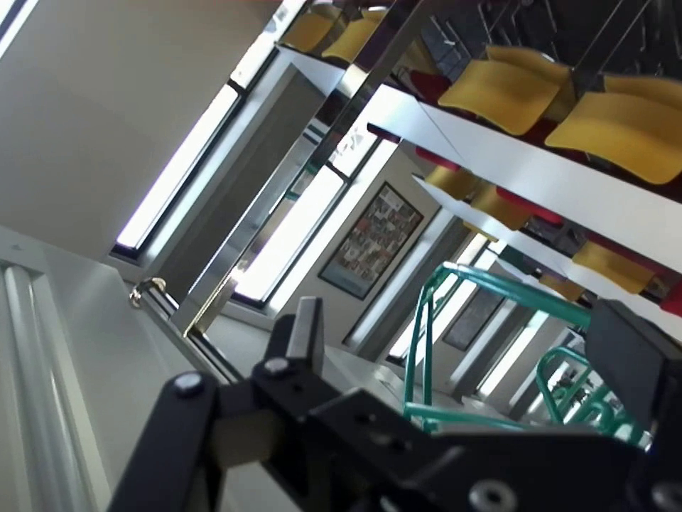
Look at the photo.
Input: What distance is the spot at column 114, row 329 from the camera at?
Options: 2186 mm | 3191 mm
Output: 2186 mm
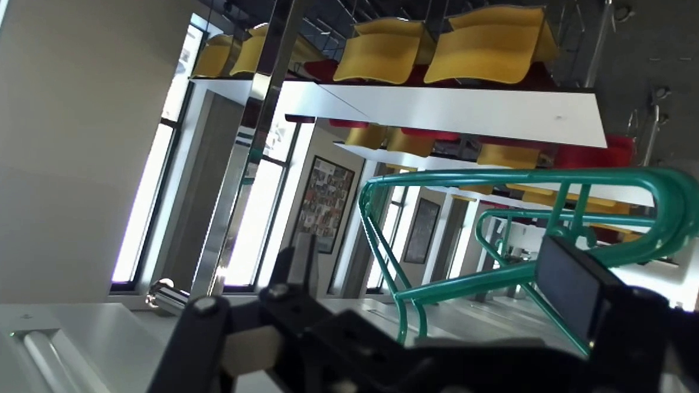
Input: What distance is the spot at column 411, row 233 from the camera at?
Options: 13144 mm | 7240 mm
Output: 7240 mm
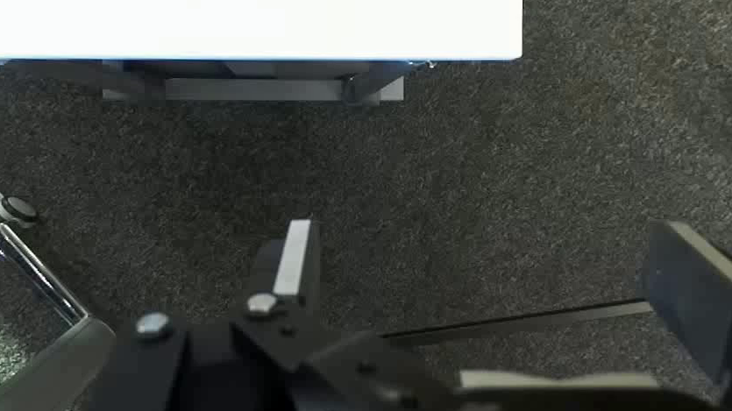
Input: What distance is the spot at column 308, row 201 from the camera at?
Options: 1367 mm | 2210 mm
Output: 1367 mm
